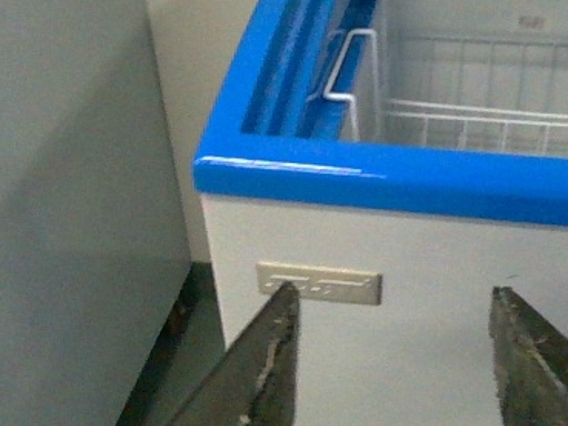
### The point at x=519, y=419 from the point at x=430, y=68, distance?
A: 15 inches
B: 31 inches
B

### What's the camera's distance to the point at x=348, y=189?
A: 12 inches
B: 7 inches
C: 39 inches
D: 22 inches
A

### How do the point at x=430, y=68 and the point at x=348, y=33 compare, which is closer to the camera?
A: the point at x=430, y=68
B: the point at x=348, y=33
B

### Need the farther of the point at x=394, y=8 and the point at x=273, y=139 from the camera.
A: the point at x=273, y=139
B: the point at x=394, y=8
B

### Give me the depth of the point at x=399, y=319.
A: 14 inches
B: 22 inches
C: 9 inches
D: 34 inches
A

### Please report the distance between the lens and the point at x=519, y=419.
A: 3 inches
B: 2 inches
A

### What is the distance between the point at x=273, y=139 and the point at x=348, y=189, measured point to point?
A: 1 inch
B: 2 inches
B

